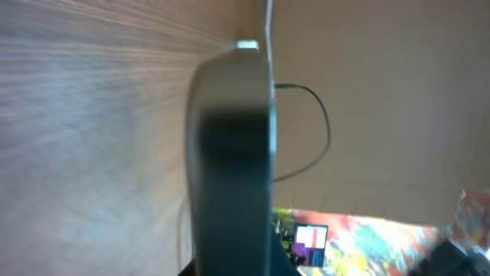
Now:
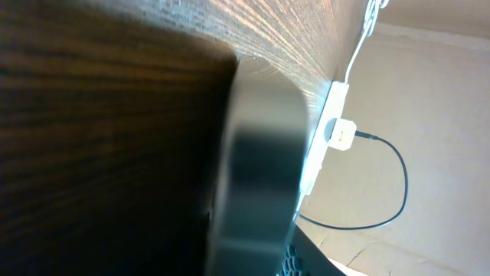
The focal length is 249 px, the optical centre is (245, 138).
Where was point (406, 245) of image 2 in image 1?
[362, 177]
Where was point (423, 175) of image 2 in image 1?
[360, 111]
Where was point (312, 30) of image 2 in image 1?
out of view
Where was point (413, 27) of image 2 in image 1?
out of view
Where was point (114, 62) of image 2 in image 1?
on the gripper
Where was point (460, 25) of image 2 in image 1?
out of view
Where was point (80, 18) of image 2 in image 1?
on the gripper
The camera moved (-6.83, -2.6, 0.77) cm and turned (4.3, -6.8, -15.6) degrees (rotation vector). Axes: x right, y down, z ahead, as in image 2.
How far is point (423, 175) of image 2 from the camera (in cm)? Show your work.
Match in image 1: (360, 111)
Lens distortion: small
With the camera's turn undone = (360, 111) rotated by (-4.3, 6.8, 15.6) degrees = (398, 167)
Shift in x = 398 - 423 = -25 px
Pixels from centre = 398 - 245 = 153 px
Depth = (focal length * move right - pixels from centre * move ahead) / shift = (249 * (-6.83) - 153 * 0.77) / (-25) = (-1700.67 - 117.81) / (-25) = -1818.48 / (-25) = 72.7 cm
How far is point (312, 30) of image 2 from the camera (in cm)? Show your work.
Match in image 1: out of view, so can't triangulate
Depth by eye ≈ 16.2 cm
